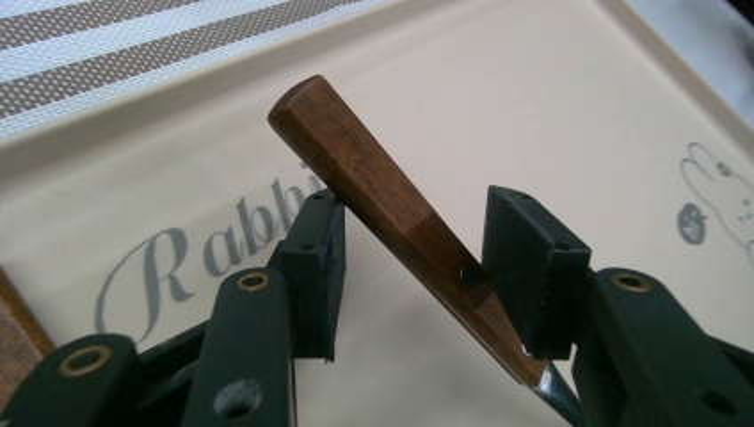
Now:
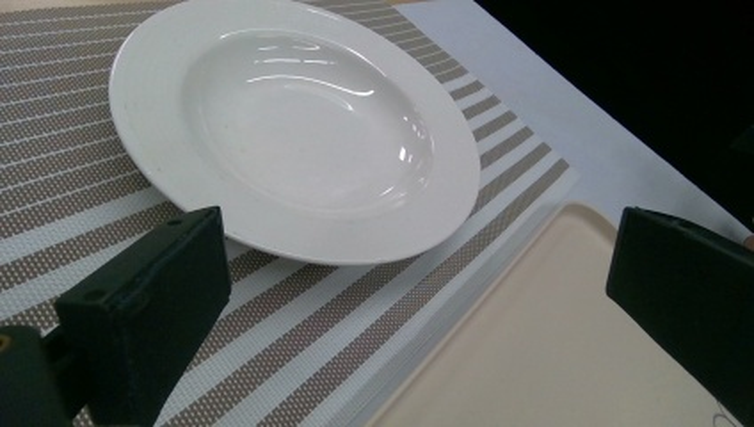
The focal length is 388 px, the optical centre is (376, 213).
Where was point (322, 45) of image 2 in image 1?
out of view
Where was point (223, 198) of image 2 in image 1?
out of view
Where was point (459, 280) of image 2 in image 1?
out of view
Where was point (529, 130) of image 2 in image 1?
out of view
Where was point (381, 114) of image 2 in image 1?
out of view
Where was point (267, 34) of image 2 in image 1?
out of view
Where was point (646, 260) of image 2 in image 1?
on the gripper
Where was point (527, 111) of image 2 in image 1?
out of view
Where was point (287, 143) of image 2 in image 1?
out of view
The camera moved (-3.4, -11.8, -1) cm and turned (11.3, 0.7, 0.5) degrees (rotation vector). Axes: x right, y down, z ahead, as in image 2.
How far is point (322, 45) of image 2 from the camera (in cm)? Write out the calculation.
Same point in image 1: out of view, so can't triangulate
Depth ≈ 28.2 cm
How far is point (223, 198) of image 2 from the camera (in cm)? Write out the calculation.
Same point in image 1: out of view, so can't triangulate
Depth ≈ 17.4 cm
